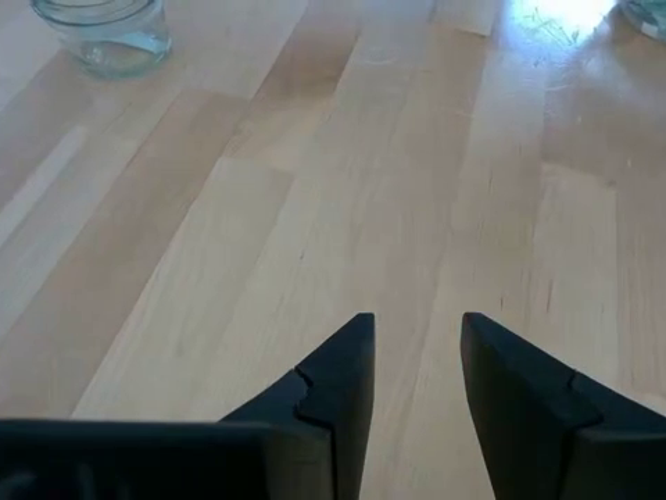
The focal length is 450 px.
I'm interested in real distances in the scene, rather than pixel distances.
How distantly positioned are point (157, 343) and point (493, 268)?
0.175m

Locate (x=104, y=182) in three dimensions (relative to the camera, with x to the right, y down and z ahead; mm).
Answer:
(-130, -38, 264)

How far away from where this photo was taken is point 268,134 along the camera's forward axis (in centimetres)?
28.6

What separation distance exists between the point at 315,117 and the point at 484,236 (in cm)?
13.3

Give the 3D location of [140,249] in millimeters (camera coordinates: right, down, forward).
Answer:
(-101, 0, 243)

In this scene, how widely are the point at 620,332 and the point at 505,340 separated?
0.179 m

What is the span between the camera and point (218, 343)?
0.217 meters

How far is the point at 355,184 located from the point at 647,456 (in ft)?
0.767

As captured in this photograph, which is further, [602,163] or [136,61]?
[136,61]

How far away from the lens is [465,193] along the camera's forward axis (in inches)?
10.41

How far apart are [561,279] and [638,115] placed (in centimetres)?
15.7

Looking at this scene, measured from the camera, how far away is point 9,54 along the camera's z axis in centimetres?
31.8

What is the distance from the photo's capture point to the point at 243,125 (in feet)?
0.948

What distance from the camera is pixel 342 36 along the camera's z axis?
337 mm

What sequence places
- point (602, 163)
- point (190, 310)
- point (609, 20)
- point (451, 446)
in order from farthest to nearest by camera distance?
point (609, 20) → point (602, 163) → point (190, 310) → point (451, 446)

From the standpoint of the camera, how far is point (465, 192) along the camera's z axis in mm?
265

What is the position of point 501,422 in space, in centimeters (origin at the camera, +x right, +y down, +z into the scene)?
(3.0, 3.1, 7.7)

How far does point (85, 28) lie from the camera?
0.275 m

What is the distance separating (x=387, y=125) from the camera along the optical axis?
0.956 feet

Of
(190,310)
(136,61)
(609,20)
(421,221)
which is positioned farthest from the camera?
(609,20)

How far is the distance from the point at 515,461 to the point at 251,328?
0.541ft

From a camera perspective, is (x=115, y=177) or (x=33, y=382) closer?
(x=33, y=382)

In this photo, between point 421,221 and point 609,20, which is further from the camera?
point 609,20
